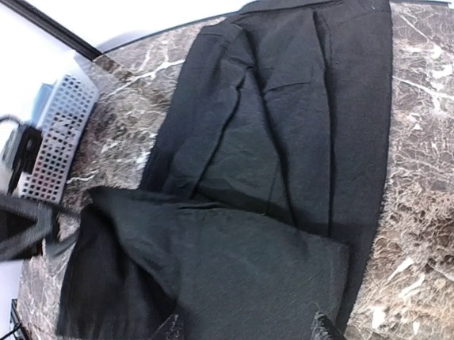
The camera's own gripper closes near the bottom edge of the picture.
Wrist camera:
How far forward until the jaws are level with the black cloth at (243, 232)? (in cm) 11.2 centimetres
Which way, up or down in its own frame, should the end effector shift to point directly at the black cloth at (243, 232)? down
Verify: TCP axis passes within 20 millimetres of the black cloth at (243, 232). nope
